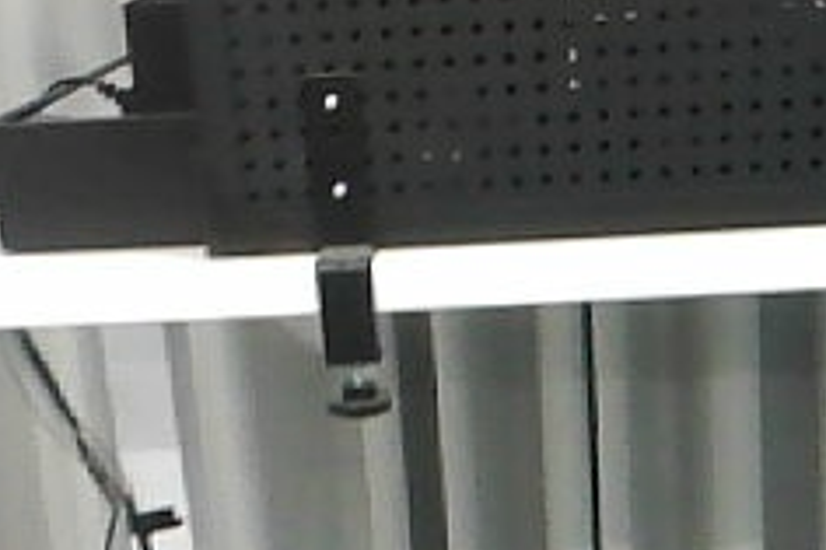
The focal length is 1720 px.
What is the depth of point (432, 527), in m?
1.74
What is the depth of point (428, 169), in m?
0.92
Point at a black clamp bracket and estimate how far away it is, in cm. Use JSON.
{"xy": [334, 124], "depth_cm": 91.1}
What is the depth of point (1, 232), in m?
0.97
